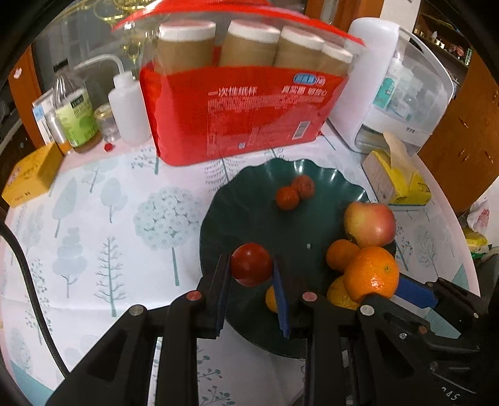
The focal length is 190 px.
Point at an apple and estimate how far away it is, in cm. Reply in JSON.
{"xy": [370, 223], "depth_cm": 17.5}
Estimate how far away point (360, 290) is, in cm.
10.4
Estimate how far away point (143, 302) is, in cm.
16.1
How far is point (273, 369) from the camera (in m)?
0.140
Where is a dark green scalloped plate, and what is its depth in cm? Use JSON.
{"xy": [249, 225], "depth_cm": 21.5}
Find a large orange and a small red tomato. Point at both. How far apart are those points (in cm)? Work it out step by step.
Large orange: pixel (371, 273), depth: about 10.2 cm
Small red tomato: pixel (251, 264), depth: about 11.0 cm
Offset in the image plane: about 8.0 cm
Depth offset = 11.0 - 10.2 = 0.8 cm
Straight-line distance = sqrt(offset in the image plane^2 + depth offset^2) = sqrt(8.0^2 + 0.8^2) = 8.0 cm
